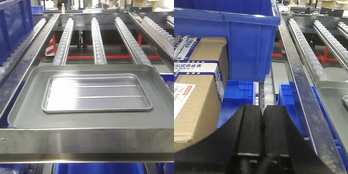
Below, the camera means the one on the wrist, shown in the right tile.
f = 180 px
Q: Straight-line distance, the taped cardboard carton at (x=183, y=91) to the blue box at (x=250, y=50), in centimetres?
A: 19.0
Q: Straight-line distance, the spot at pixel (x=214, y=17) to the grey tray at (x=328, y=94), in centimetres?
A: 31.7
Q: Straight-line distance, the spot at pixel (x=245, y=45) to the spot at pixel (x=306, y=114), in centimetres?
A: 19.3
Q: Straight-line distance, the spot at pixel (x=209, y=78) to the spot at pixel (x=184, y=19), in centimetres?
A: 15.8
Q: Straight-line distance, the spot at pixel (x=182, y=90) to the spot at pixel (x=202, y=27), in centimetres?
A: 17.0
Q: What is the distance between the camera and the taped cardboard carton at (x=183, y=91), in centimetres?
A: 25.1
